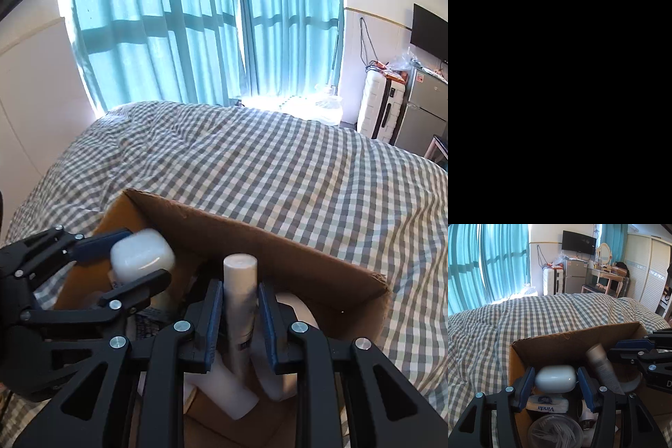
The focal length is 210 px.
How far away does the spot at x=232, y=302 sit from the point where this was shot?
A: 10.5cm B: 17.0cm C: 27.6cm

A

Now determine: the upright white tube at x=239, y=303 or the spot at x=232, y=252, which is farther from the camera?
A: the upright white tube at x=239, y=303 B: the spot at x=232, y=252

B

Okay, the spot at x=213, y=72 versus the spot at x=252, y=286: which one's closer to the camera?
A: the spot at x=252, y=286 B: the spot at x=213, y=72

A

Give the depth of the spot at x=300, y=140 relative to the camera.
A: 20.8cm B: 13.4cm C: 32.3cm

C

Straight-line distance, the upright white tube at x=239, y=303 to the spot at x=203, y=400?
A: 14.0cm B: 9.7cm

A

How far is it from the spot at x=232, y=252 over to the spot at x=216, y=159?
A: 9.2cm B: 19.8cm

B

